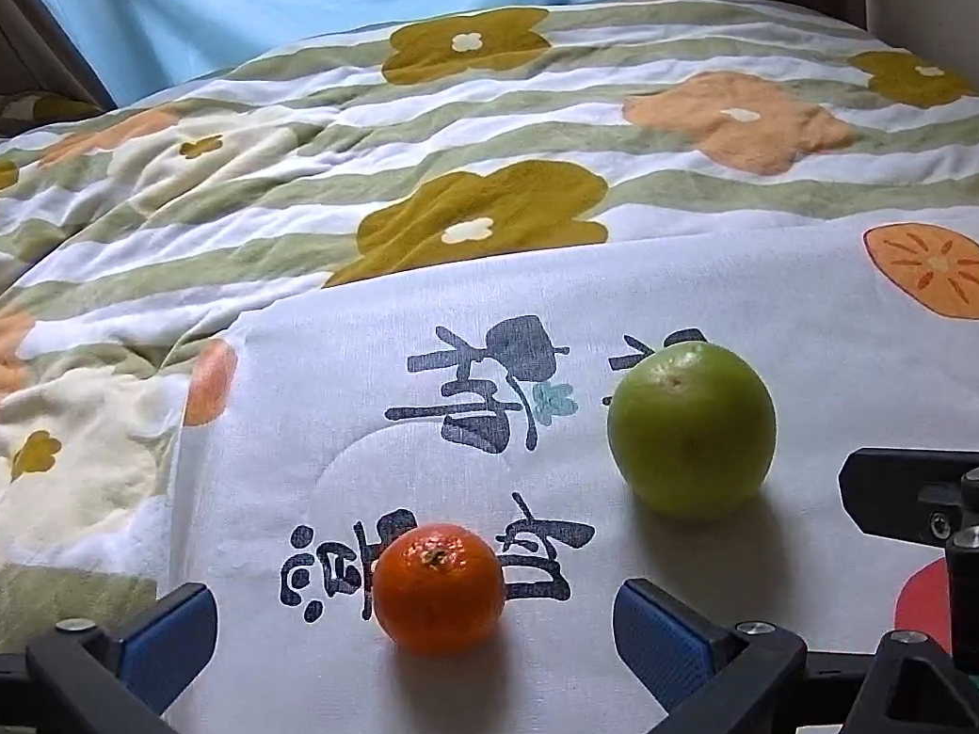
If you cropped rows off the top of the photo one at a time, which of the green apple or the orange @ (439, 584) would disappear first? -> the green apple
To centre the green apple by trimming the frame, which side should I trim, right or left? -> left
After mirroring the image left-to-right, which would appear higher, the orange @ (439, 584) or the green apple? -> the green apple
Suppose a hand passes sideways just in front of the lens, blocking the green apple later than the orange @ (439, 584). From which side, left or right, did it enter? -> left
